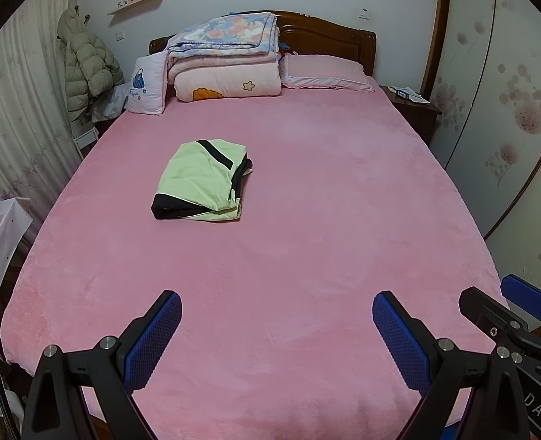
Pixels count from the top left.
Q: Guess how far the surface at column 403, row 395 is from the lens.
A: approximately 1.1 ft
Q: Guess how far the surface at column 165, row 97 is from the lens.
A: approximately 4.0 ft
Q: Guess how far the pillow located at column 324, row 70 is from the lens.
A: approximately 4.3 ft
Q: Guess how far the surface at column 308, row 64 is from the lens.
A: approximately 4.5 ft
